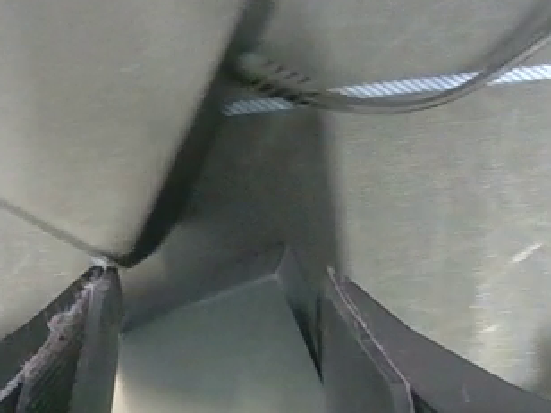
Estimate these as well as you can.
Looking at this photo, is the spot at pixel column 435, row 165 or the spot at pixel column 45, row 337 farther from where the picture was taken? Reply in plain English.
The spot at pixel column 435, row 165 is further.

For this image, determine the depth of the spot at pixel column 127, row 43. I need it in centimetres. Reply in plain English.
The spot at pixel column 127, row 43 sits about 12.1 centimeters away.

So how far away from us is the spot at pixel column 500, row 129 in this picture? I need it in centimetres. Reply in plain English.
Depth: 15.2 centimeters.

